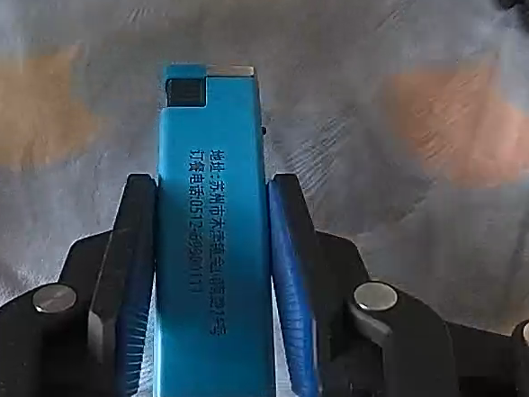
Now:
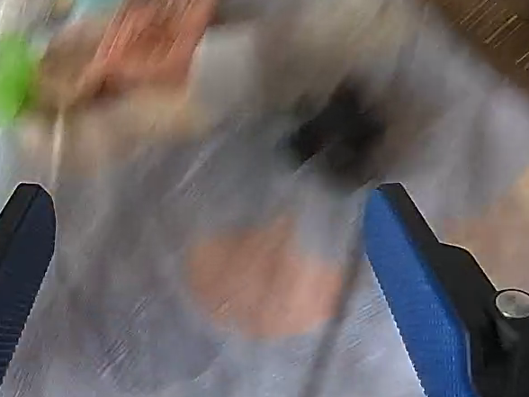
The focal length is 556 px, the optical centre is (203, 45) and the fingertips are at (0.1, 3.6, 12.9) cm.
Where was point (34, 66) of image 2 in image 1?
out of view
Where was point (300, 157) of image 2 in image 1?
[499, 5]
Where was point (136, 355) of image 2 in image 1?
[331, 187]
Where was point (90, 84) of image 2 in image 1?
out of view
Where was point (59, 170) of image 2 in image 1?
out of view
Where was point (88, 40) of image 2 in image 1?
out of view
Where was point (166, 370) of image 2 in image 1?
[366, 207]
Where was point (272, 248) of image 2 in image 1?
[475, 91]
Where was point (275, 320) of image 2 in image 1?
[481, 165]
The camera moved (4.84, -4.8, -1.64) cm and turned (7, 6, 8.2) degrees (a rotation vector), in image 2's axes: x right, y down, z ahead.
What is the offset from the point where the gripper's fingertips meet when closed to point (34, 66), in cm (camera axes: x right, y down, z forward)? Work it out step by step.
In image 1: out of view, so can't triangulate
Depth by eye ≈ 24.1 cm
Right of the camera ≈ -7.6 cm
Down from the camera ≈ 0.9 cm
Offset = (right, down, depth) - fingertips = (-7.6, 0.9, 24.1) - (0.1, 3.6, 12.9) = (-7.7, -2.7, 11.2) cm
Between the fingers? no
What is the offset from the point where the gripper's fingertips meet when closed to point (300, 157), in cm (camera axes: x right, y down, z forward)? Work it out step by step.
In image 1: (499, 5)
Lens distortion: too large to triangulate
Depth by eye ≈ 19.8 cm
Right of the camera = (x - centre x) * depth / focal length = (300 - 203) * 19.8 / 556 = 3.5 cm
Down from the camera = (y - centre y) * depth / focal length = (157 - 45) * 19.8 / 556 = 4.0 cm
Offset = (right, down, depth) - fingertips = (3.5, 4.0, 19.8) - (0.1, 3.6, 12.9) = (3.4, 0.4, 6.9) cm
Between the fingers? no
